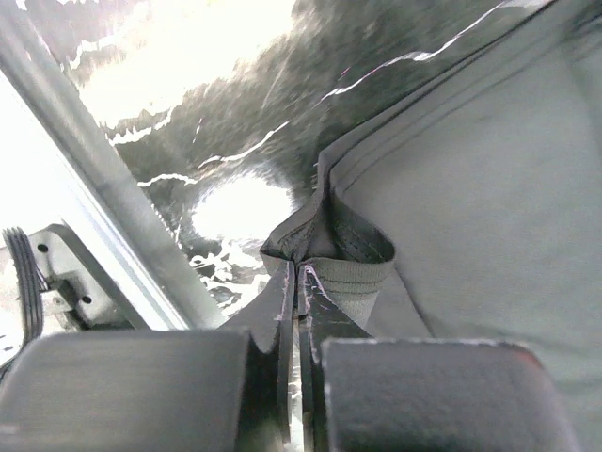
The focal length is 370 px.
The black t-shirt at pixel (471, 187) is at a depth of 20.9 centimetres.
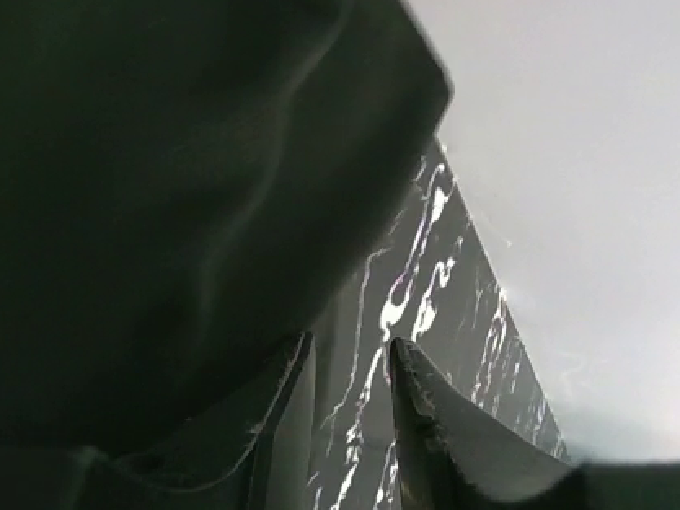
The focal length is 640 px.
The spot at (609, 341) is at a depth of 48.5 centimetres.
